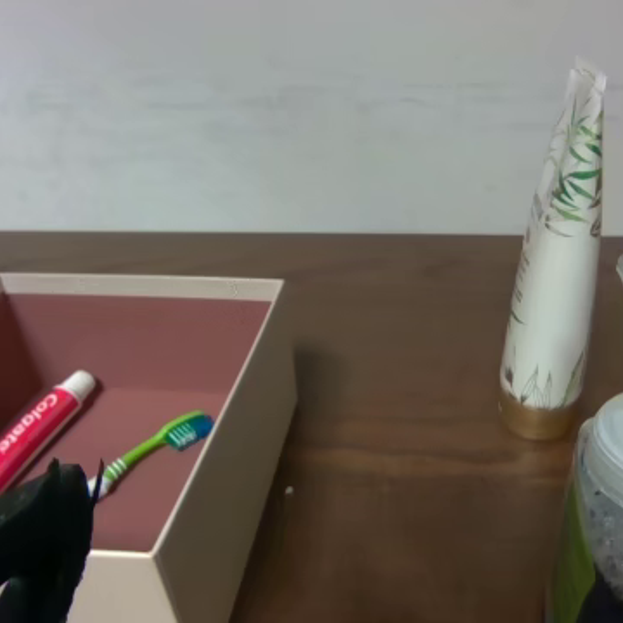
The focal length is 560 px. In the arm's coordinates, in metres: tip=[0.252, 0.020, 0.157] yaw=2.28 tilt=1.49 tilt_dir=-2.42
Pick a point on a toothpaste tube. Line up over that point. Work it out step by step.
Toothpaste tube: at (11, 456)
Going straight down, the gripper lands: below the picture
Error right in the picture ≈ -0.213 m
Error up in the picture ≈ 0.168 m
Picture right, in the arm's axes = (cos(yaw), sin(yaw)) = (cos(2.28), sin(2.28)) = (-0.651, 0.759)
Picture up, in the arm's axes = (-sin(yaw), cos(yaw)) = (-0.759, -0.651)
Move = error right * picture right + error up * picture up = -0.213 * (-0.651, 0.759) + 0.168 * (-0.759, -0.651) = (0.011, -0.271) m
New position = tip + move = (0.252, 0.020) + (0.011, -0.271) = (0.263, -0.251) m
Distance to move = sqrt(0.011^2 + (-0.271)^2) = 0.271 m
Lined up before the move (within 0.02 m)? 0.271 >= 0.02, so no
